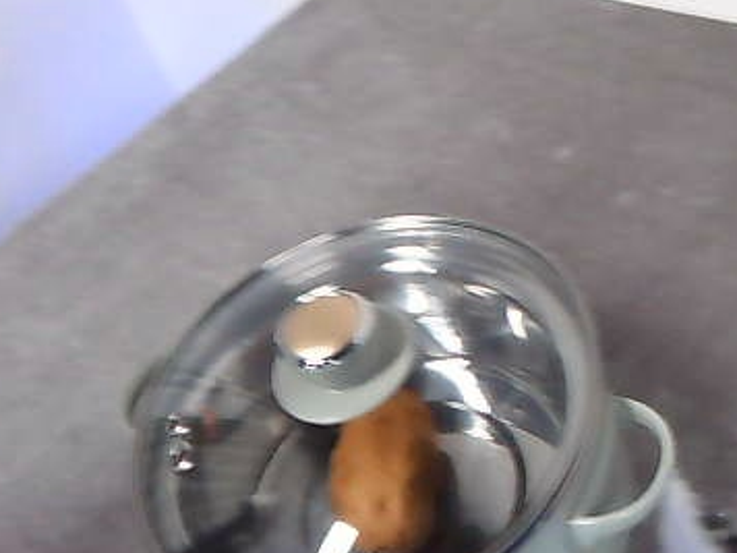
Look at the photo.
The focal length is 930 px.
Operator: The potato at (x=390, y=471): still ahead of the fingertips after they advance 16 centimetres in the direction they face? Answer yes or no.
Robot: yes
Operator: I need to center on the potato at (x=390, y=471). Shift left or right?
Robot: It's left for the potato at (x=390, y=471).
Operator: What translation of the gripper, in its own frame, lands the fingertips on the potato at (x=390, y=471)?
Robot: Go 4.5 centimetres left, 16.0 centimetres down and 30.3 centimetres forward.
